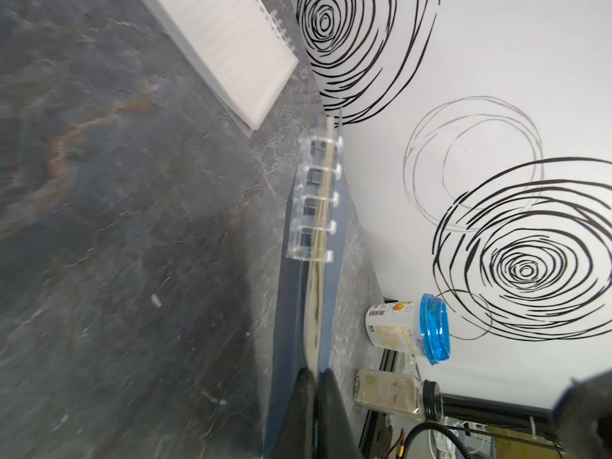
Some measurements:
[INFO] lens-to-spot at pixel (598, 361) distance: 16.6 inches
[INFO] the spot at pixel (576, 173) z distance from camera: 13.3 inches
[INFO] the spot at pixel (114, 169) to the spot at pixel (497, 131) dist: 17.7 inches
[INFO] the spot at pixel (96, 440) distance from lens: 5.3 inches
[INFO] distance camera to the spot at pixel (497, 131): 14.2 inches
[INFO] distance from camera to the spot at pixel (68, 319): 5.3 inches
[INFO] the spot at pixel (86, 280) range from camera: 5.6 inches
